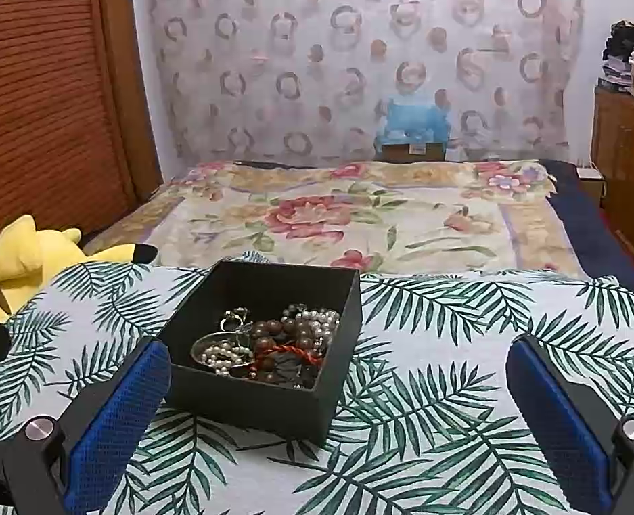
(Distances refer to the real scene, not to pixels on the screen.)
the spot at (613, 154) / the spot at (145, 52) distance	2.59 metres.
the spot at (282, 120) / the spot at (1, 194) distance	1.57 metres.
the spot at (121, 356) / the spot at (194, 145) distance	2.20 metres.
